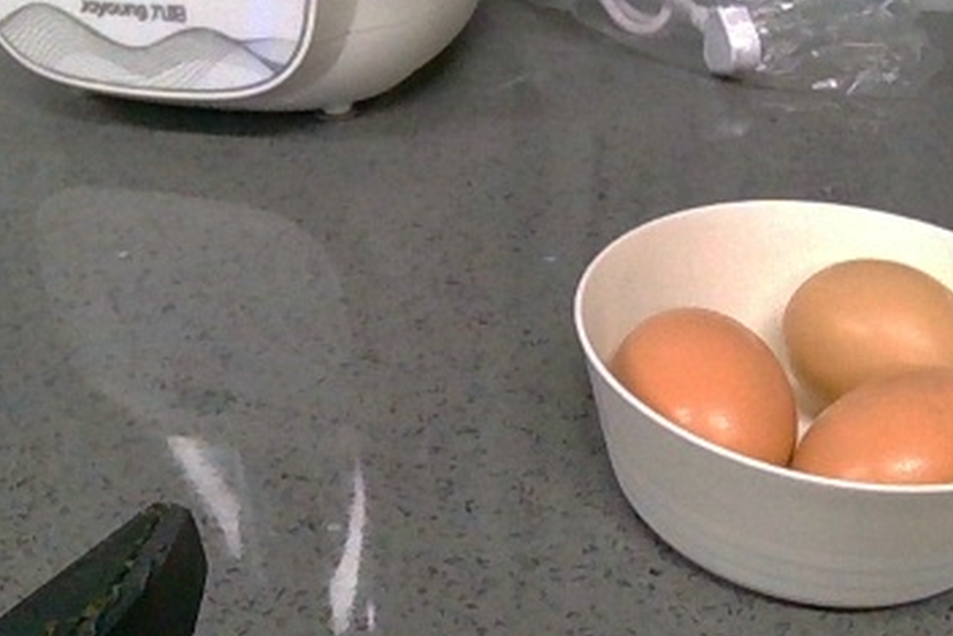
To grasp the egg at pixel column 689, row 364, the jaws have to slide right.
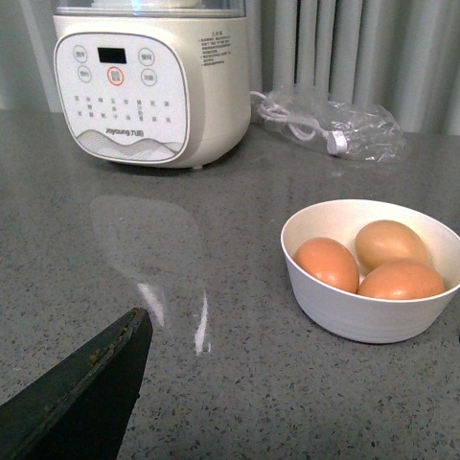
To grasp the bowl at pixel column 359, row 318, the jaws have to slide right.
